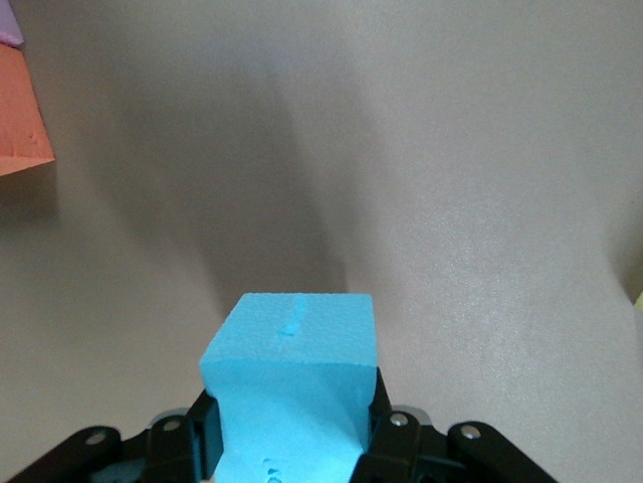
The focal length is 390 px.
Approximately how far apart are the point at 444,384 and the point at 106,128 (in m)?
0.237

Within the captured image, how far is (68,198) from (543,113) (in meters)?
0.263

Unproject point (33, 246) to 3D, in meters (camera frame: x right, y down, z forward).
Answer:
(-0.176, 0.002, 0.234)

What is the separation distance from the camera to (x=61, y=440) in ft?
0.826

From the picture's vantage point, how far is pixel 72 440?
0.106 m

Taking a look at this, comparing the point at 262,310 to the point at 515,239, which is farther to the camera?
the point at 515,239

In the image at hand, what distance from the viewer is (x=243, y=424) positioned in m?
0.129

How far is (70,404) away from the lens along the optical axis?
24.7cm

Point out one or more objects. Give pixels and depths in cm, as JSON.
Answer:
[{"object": "light blue block", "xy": [290, 371], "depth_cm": 12.4}]

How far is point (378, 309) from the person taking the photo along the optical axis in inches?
8.43

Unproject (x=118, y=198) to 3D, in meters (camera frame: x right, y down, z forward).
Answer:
(-0.118, -0.025, 0.222)

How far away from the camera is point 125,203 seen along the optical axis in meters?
0.222

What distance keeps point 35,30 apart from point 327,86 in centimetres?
16.5

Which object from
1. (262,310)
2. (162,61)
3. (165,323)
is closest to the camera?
(262,310)

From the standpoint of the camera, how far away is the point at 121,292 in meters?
0.231

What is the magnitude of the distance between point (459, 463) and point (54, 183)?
24.8 centimetres

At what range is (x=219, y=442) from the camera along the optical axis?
0.131 metres

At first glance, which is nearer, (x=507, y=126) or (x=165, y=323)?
(x=507, y=126)
